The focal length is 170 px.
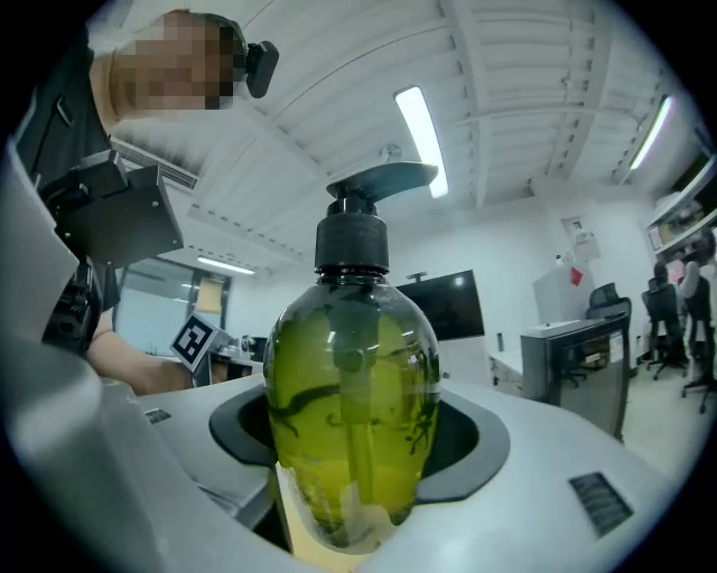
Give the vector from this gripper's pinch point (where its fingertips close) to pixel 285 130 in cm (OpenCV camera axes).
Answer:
(-80.6, -174.7, 132.3)

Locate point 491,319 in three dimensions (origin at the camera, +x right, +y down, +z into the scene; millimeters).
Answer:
(1900, 544, 2015)

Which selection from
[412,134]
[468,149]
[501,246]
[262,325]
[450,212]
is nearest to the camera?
[412,134]

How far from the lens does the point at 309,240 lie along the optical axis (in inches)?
139.49

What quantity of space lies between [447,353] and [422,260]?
153.7cm

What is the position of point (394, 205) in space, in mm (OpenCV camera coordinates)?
(640, -1315, 2737)

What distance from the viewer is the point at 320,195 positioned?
2.387m

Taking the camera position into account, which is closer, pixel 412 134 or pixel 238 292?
pixel 412 134

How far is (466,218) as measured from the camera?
2515 mm

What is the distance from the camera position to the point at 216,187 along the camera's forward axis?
1880 mm

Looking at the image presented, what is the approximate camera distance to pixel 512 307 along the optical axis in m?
1.891

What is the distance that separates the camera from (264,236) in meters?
3.246

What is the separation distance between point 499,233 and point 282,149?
3.225m

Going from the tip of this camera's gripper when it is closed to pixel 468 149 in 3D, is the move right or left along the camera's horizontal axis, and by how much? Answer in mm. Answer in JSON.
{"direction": "right", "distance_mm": 1459}

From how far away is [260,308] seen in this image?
13.719 feet

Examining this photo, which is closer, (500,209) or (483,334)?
(483,334)

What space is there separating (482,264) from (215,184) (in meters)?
4.159

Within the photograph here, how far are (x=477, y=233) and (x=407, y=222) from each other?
50.86 inches

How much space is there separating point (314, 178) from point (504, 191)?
3.150 m

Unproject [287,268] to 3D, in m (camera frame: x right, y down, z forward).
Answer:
(-1.841, -0.351, 4.219)

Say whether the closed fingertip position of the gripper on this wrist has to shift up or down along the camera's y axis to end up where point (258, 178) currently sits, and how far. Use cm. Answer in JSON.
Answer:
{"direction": "up", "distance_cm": 147.7}

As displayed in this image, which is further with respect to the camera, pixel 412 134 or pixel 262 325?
pixel 262 325

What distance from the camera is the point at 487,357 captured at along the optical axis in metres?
1.901

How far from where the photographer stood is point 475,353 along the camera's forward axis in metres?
2.004

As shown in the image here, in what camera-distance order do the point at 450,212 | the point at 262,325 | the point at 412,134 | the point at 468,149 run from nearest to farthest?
the point at 412,134 → the point at 468,149 → the point at 450,212 → the point at 262,325

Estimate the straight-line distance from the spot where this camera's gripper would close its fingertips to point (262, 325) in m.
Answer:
4.739

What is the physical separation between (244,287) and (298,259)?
195.4 centimetres
